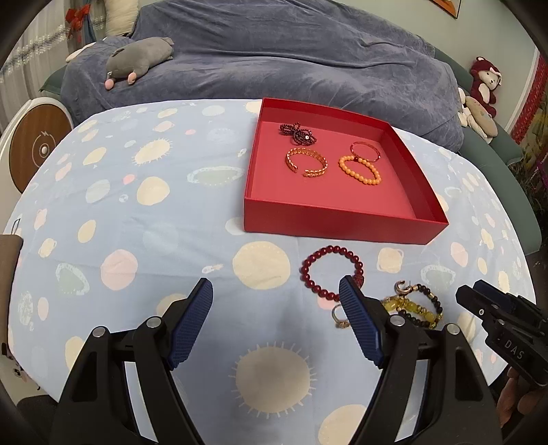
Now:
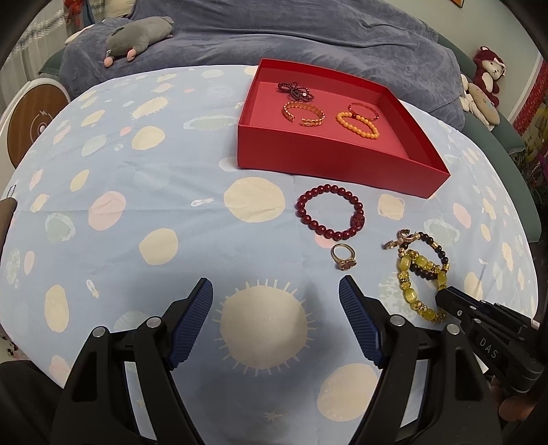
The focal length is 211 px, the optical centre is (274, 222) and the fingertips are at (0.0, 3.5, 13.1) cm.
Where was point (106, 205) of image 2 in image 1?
[117, 265]
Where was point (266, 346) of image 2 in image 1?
[275, 395]
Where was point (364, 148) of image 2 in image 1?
[365, 213]
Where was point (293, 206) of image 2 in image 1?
[297, 271]
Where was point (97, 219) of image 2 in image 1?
[110, 278]
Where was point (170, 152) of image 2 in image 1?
[176, 211]
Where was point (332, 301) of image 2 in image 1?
[331, 356]
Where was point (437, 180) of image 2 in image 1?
[436, 229]
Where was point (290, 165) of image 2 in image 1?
[295, 229]
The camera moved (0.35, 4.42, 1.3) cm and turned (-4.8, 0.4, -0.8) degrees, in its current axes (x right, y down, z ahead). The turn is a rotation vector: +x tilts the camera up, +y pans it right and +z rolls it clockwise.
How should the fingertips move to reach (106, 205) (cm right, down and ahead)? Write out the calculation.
Match in image 1: (117, 265)
Lens distortion: too large to triangulate
Depth by eye ≈ 16.1 cm
Right of the camera ≈ -16.8 cm
Down from the camera ≈ -1.7 cm
From the fingertips = (right, down, depth) − fingertips = (-16.8, -1.7, 16.1) − (0.0, 3.5, 13.1) = (-16.8, -5.2, 3.0) cm
Would the fingertips close on that exact spot? no
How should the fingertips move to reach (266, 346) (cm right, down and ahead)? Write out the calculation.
Match in image 1: (275, 395)
Lens distortion: too large to triangulate
Depth by eye ≈ 12.6 cm
Right of the camera ≈ -0.6 cm
Down from the camera ≈ 8.4 cm
From the fingertips = (right, down, depth) − fingertips = (-0.6, 8.4, 12.6) − (0.0, 3.5, 13.1) = (-0.6, 4.9, -0.5) cm
Would the fingertips close on that exact spot? no
